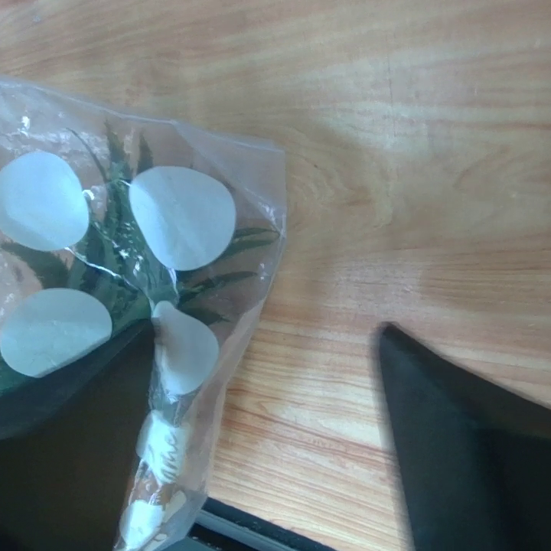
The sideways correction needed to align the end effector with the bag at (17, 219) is 3 inches left.
